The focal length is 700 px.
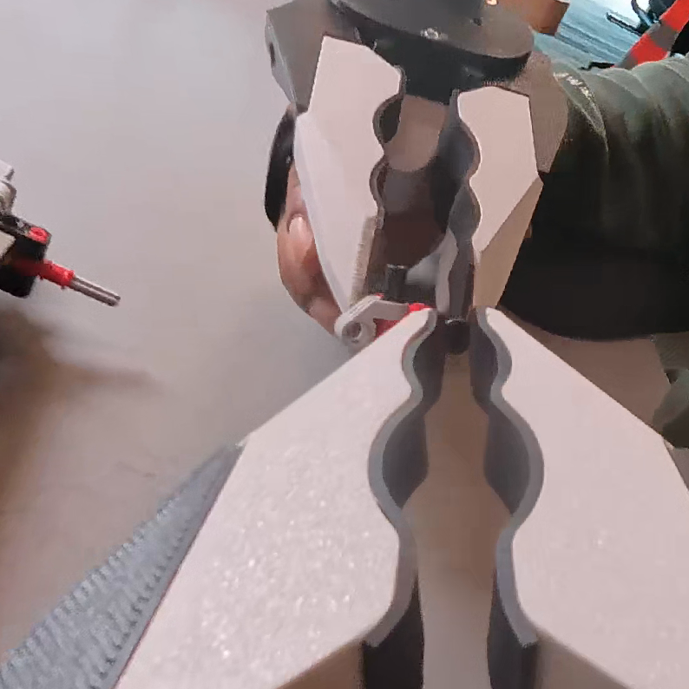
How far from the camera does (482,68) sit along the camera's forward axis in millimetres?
233

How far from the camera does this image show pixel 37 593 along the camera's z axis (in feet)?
0.630

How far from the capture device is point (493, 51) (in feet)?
0.762

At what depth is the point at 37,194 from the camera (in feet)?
1.014

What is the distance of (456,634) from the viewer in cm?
21.3

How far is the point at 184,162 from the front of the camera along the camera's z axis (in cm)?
36.2

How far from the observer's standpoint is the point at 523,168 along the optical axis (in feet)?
0.667

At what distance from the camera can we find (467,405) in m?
0.294

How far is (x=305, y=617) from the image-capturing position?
7.2 centimetres
